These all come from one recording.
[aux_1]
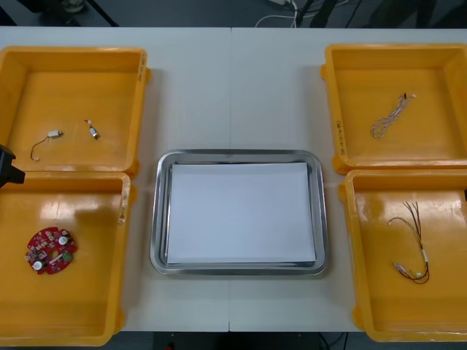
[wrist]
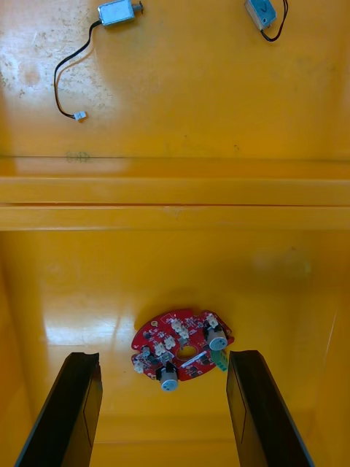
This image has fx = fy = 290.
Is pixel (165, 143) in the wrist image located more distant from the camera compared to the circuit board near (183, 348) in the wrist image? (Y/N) N
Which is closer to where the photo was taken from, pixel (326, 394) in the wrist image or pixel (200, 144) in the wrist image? pixel (200, 144) in the wrist image
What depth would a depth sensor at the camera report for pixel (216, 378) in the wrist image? 0.287 metres
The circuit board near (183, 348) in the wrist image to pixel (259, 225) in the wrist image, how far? 0.154 metres
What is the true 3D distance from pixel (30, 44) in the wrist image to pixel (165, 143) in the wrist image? 0.111 metres
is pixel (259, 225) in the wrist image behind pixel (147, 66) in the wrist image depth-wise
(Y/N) N
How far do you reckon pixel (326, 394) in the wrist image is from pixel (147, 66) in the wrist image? 0.343 metres
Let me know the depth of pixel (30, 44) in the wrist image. 0.189 metres
